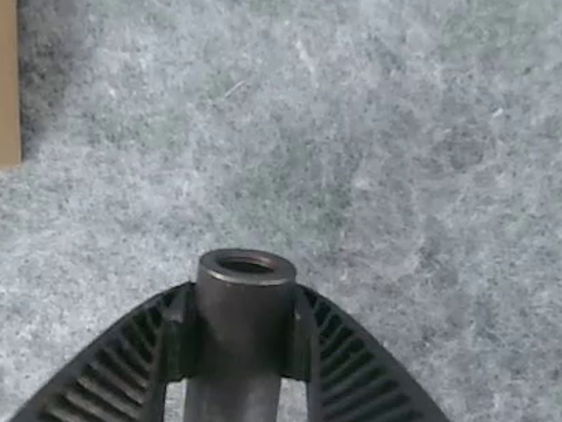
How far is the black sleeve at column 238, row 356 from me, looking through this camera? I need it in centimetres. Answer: 11.8 centimetres
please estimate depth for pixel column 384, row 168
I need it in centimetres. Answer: 14.9 centimetres
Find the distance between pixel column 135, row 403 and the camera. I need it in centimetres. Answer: 9.5 centimetres
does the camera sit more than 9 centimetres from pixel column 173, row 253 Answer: Yes
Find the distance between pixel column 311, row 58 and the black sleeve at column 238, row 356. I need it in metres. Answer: 0.073 metres
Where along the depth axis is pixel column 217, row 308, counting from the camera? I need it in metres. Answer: 0.117 metres
